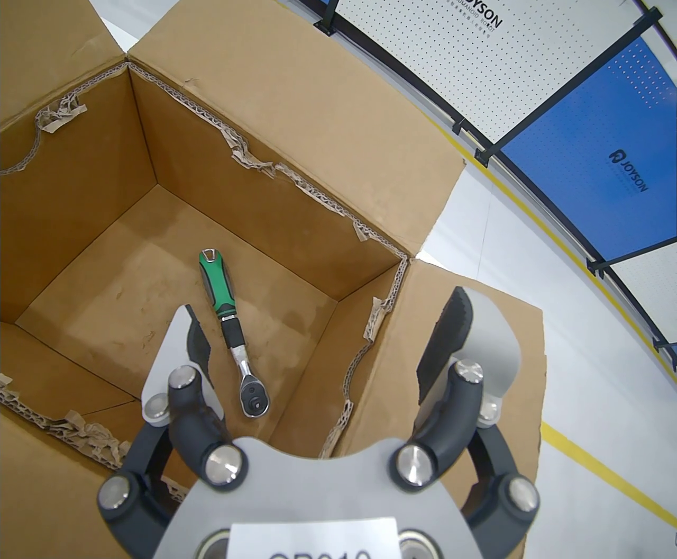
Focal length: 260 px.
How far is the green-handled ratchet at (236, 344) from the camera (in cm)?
29.0
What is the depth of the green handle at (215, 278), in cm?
30.8
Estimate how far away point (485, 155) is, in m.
1.859
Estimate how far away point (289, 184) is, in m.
0.225
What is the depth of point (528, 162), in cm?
176.8
